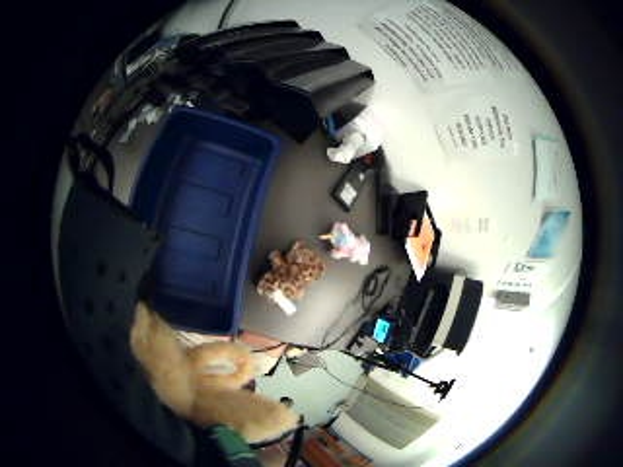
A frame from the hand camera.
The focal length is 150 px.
(1) Estimate the camera's range to the spot at pixel (390, 148). Round it. Don't use digits.
Solution: Forty-eight centimetres.
(2) What's the depth of the spot at pixel (199, 318) in this frame? Round it. Don't use digits.
Solution: Nineteen centimetres.
(3) Between the spot at pixel (240, 178) and the spot at pixel (366, 294), what's closest to the camera?
Solution: The spot at pixel (240, 178).
